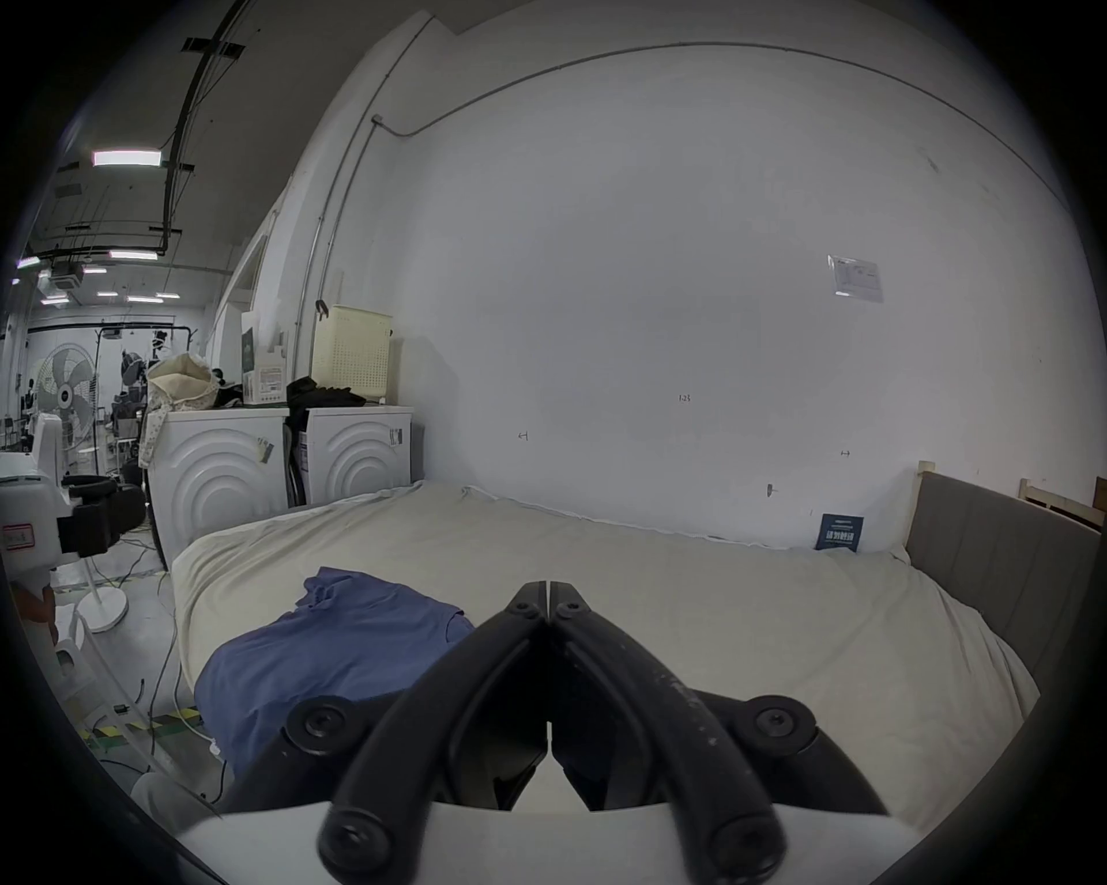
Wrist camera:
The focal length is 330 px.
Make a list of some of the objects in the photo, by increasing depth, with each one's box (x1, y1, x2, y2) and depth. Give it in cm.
1. black cloth: [286, 376, 366, 433], 108.8 cm
2. white washing machine: [297, 406, 413, 505], 118.5 cm
3. cream plastic basket: [311, 306, 391, 400], 138.7 cm

